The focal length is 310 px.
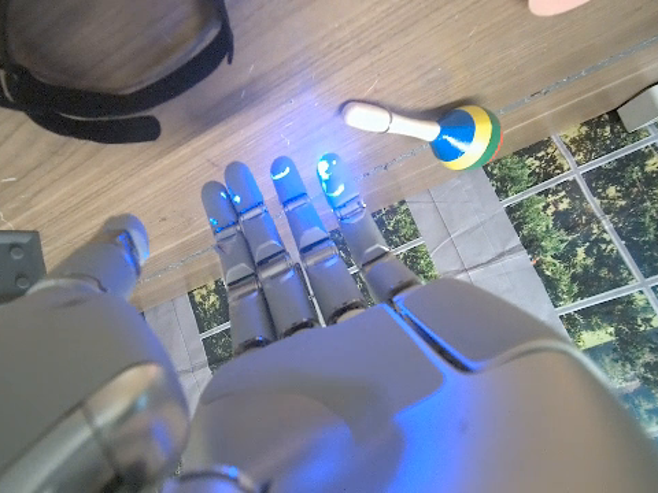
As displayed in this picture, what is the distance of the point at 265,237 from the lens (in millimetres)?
124

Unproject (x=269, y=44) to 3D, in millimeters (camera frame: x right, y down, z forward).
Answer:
(-31, -93, 153)

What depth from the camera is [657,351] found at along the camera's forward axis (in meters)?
0.557

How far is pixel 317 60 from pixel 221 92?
5.7 cm

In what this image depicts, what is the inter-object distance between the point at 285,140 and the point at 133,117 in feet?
0.380

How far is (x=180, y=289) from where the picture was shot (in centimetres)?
66.2

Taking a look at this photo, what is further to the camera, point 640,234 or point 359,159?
point 640,234

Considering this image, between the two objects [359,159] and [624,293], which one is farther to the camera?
[624,293]

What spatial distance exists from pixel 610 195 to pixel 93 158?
75.4 cm

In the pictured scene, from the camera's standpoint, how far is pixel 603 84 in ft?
1.443

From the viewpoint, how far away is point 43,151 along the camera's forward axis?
0.495ft

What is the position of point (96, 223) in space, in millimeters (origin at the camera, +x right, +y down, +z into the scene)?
(-203, -18, 245)

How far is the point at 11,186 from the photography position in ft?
0.542

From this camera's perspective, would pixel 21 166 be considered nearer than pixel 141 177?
Yes

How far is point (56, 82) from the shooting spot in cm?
12.1

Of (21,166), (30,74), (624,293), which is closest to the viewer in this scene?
(30,74)

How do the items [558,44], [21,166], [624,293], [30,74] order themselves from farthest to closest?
[624,293], [558,44], [21,166], [30,74]

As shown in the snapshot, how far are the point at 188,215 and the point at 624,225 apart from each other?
700 mm

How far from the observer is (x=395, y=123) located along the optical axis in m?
0.254

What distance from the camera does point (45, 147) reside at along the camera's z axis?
150 millimetres

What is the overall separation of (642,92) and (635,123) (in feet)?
0.151

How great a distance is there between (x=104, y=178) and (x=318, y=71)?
0.157 meters

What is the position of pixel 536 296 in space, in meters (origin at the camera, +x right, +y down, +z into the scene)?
(0.366, 0.084, 0.597)
